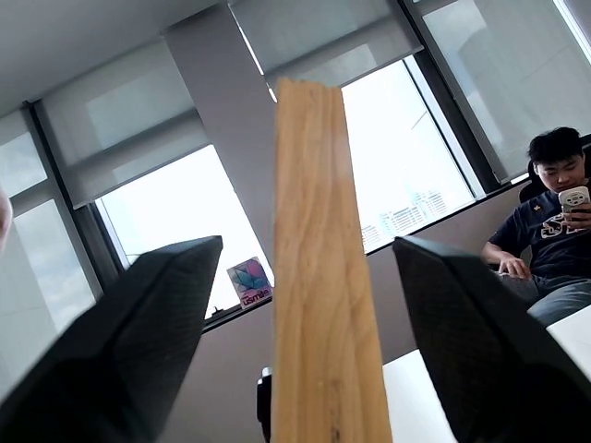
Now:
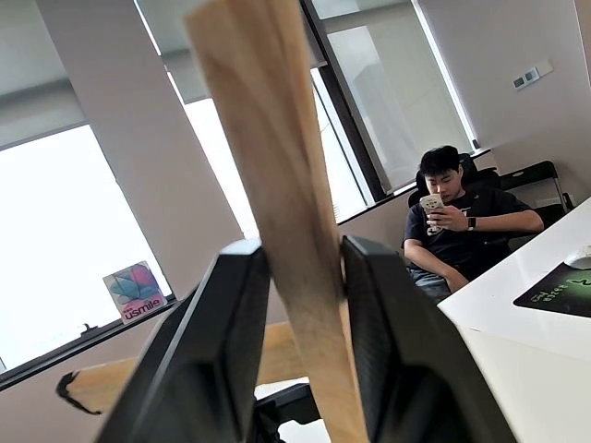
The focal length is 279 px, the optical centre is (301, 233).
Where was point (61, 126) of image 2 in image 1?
[192, 149]
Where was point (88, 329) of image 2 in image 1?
[216, 310]
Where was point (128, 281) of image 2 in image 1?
[245, 274]
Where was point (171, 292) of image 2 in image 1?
[277, 284]
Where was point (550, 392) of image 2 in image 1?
out of view
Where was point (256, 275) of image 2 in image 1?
on the gripper
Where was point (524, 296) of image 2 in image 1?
out of view
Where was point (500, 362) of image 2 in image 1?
out of view
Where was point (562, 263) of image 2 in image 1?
out of view
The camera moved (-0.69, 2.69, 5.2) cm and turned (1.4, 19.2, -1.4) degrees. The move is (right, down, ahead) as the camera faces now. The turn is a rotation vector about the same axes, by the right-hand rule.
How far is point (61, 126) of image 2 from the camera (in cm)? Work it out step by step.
Match in image 1: (192, 149)
Lens distortion: small
Corrected for the turn = (192, 149) rotated by (-1.4, -19.2, 1.4) degrees = (67, 134)
Parallax in y = 134 − 126 = 8 px, too small to triangulate
Estimated depth ≈ 159.6 cm
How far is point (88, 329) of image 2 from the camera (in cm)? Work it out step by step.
Match in image 1: (216, 310)
Lens distortion: small
Corrected for the turn = (216, 310) rotated by (-1.4, -19.2, 1.4) degrees = (93, 329)
Parallax in x = 93 − 88 = 5 px, too small to triangulate
Estimated depth ≈ 161.2 cm
